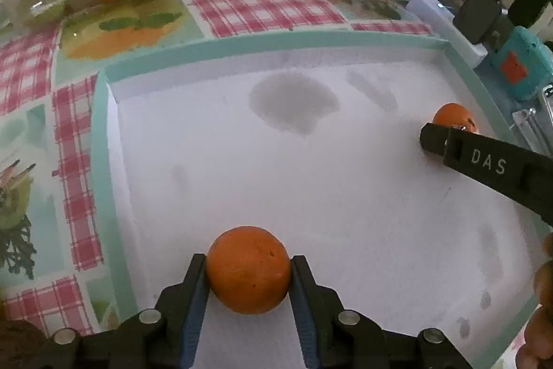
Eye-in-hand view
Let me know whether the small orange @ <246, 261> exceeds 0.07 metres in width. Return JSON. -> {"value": false}
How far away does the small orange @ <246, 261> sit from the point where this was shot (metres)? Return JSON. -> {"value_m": 0.102}
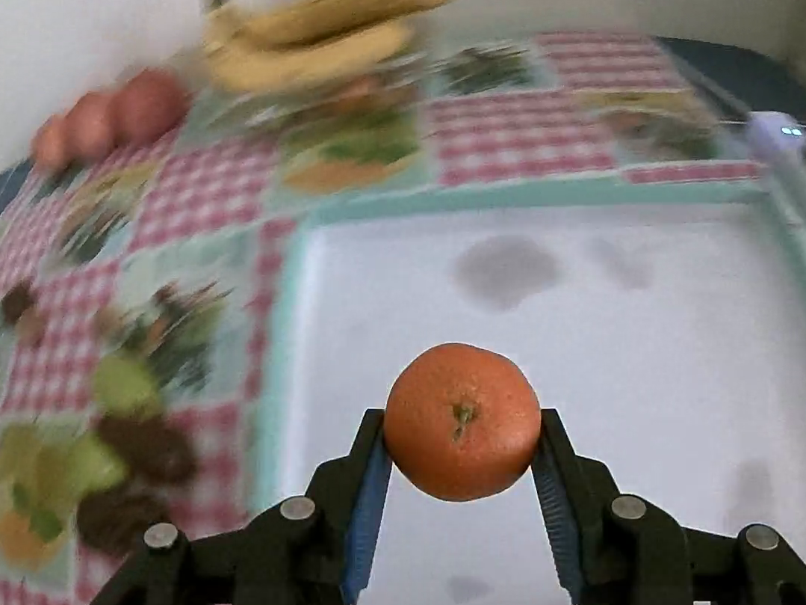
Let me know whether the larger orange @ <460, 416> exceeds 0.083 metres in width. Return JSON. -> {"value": false}
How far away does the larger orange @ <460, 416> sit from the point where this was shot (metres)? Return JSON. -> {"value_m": 0.101}
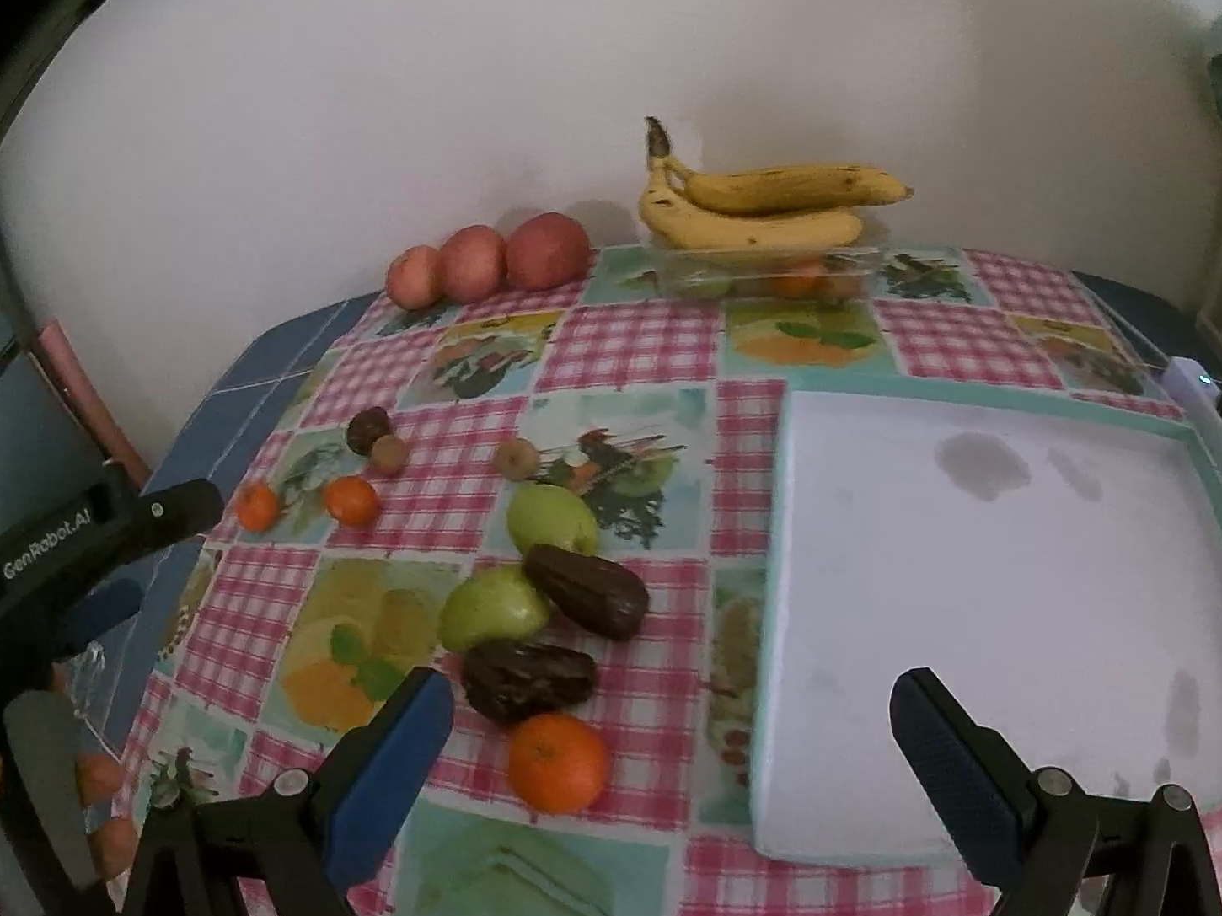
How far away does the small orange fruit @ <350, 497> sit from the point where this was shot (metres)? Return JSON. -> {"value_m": 0.266}
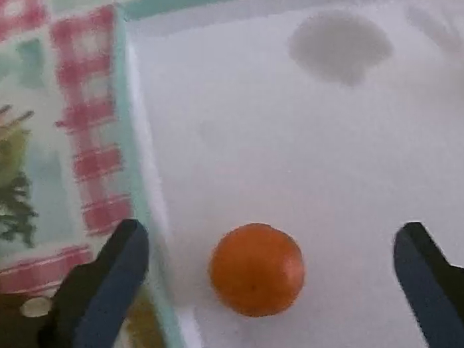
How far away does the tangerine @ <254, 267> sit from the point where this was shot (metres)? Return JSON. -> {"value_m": 0.137}
